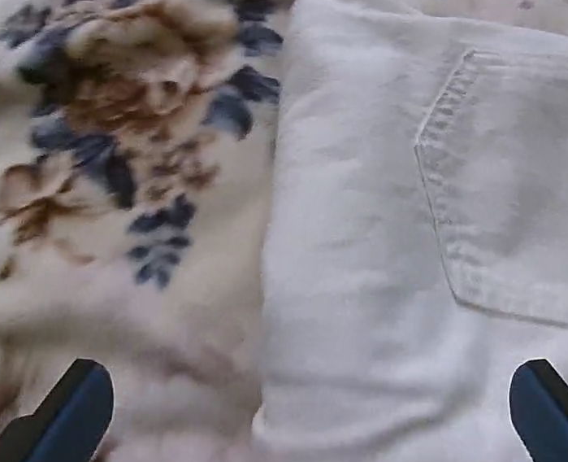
1. Let me check the distance from the floral blanket at <60, 121> to pixel <49, 132>. Answer in mm.
7 millimeters
2. Is it pixel <49, 132> or pixel <200, 450> that's farther from the camera?
Pixel <49, 132>
3. What's the camera depth reading for the floral blanket at <60, 121> in mm?
209 millimeters
